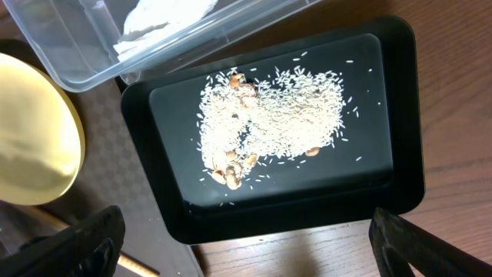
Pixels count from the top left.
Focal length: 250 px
[request] In the photo, does the black tray @ [330, 192] lie right or left of the yellow plate @ [41, 131]?
[reply] Right.
[request] If the fingers spread to 33 centimeters, is the black tray @ [330, 192] too wide for them? Reply YES or NO.
[reply] NO.
[request] To get to the black tray @ [330, 192], does the yellow plate @ [41, 131] need to travel up or down in the frame?
[reply] Down.
